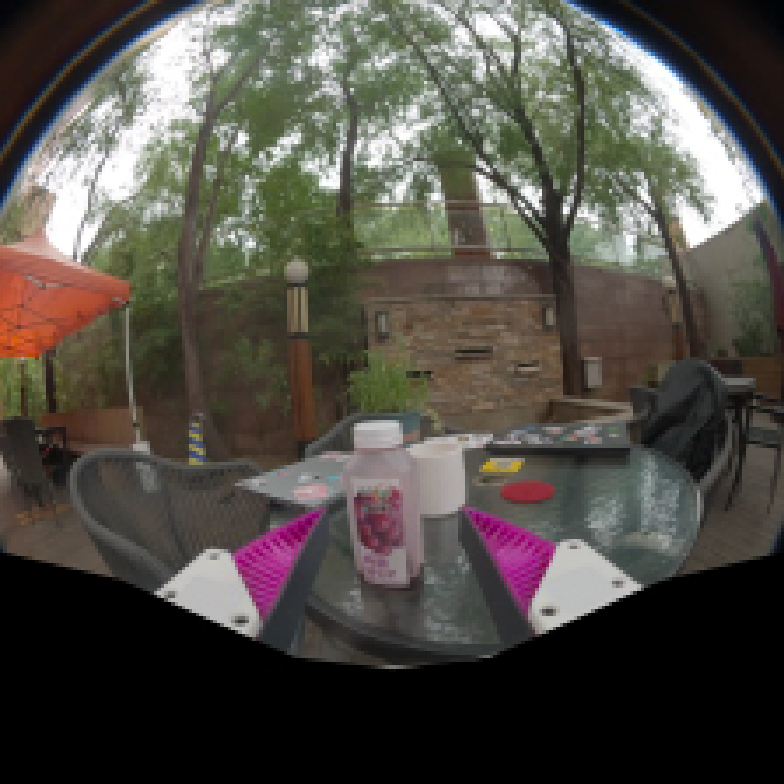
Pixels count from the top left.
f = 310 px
Would you say the bottle located at (379, 481) is wider than 9.9 centimeters? Answer: No
What is the distance between the camera and the bottle located at (379, 481)? Tell me briefly. Answer: 22.9 centimeters, roughly.
